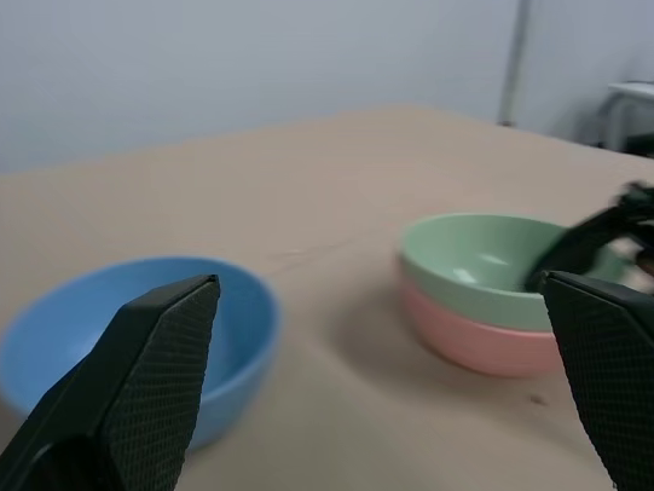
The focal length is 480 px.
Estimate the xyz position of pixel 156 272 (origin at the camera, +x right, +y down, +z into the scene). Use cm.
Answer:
(-10.5, 1.7, 29.5)

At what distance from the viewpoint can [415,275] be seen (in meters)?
0.279

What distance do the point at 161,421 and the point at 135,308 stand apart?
0.70 inches

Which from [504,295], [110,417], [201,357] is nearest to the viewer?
[110,417]

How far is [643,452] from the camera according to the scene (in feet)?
0.220

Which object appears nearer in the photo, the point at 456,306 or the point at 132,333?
the point at 132,333

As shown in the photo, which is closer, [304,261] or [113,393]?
[113,393]

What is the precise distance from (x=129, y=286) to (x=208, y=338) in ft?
0.721

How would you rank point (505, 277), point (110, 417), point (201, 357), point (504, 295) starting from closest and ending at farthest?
point (110, 417) < point (201, 357) < point (504, 295) < point (505, 277)

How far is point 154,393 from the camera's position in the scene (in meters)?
0.068

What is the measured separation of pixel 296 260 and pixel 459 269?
0.141 meters

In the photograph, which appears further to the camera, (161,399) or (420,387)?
(420,387)

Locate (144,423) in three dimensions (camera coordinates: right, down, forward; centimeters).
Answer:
(-2.5, 2.5, 6.5)

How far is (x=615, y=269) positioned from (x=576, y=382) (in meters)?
0.232

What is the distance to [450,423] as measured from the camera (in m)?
0.259

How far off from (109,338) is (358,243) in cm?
38.2

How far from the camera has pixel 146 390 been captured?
0.217 feet

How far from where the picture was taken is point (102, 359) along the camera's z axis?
6.5 centimetres

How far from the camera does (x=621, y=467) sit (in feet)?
0.238

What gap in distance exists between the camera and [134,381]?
0.063 metres

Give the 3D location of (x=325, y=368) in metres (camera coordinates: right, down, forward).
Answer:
(-0.001, 0.076, 0.295)

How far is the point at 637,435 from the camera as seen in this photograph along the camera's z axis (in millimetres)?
68
